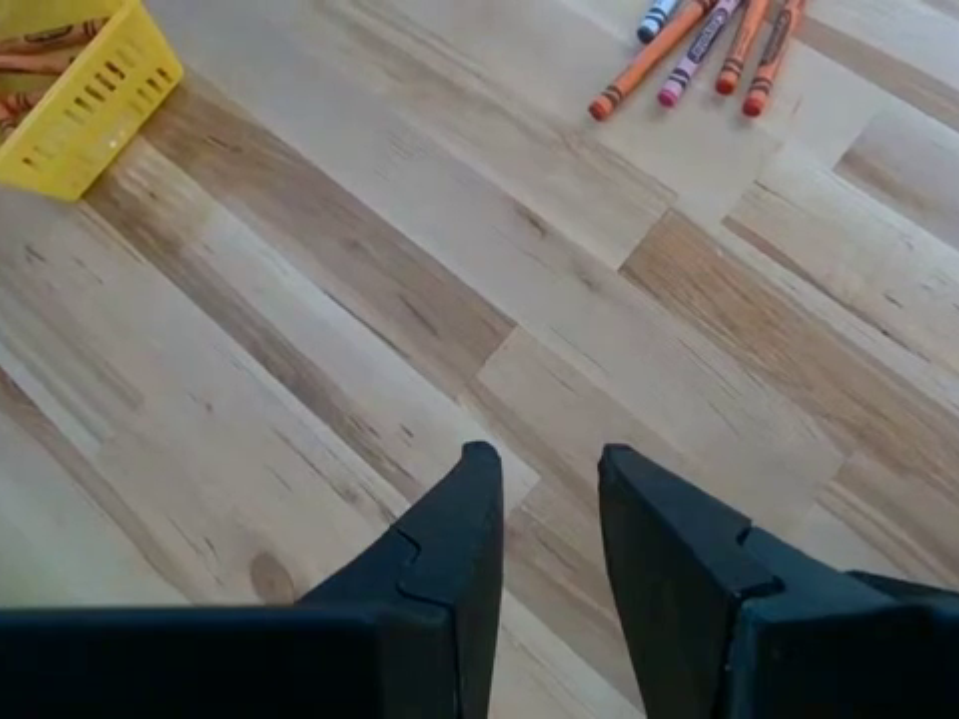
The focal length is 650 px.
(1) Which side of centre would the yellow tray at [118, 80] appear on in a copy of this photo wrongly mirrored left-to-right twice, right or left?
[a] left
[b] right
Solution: a
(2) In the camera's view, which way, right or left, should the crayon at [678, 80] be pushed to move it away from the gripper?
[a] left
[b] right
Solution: b
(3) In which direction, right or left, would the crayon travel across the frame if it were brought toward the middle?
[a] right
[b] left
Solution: b
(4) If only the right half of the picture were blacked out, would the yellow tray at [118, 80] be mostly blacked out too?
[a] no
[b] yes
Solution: a
